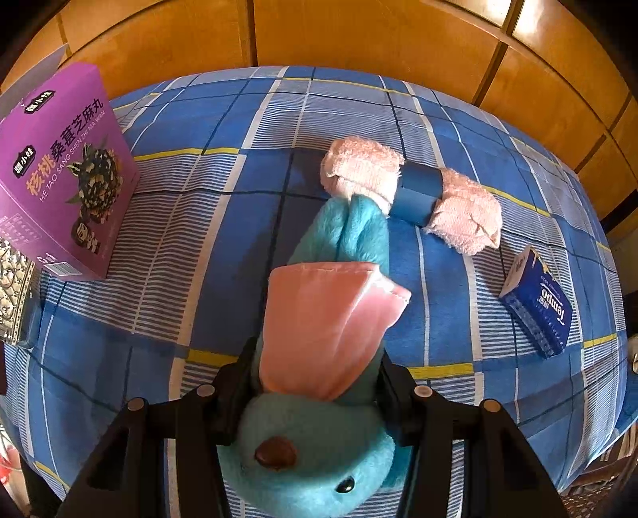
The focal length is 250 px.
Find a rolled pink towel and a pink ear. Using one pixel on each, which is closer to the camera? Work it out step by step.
Rolled pink towel: pixel (411, 195), depth ~ 13.5 cm
Pink ear: pixel (323, 327), depth ~ 8.7 cm
Compare the depths: 8.7 < 13.5
Closer to the camera: pink ear
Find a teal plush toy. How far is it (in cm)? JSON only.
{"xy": [315, 450], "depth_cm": 6.3}
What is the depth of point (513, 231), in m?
0.166
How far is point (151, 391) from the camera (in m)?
0.104
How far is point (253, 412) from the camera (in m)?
0.074
